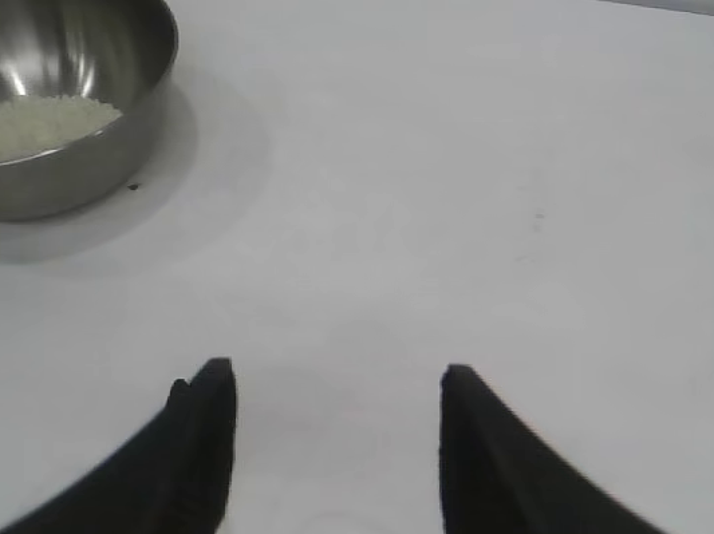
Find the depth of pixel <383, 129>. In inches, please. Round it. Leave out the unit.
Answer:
17
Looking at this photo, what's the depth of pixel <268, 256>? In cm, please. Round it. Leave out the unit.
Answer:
37
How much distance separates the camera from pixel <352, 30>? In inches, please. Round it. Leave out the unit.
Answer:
20
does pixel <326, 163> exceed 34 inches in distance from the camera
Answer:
No.
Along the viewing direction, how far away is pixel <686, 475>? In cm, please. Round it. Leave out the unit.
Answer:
30
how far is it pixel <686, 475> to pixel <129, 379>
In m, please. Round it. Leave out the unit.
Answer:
0.25
